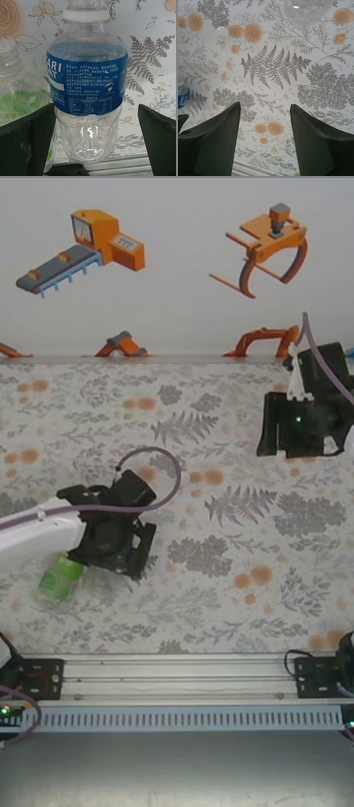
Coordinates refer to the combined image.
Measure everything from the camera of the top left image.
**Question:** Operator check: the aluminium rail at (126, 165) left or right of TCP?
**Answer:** Right

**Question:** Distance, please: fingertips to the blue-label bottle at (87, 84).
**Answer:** Approx. 60 mm

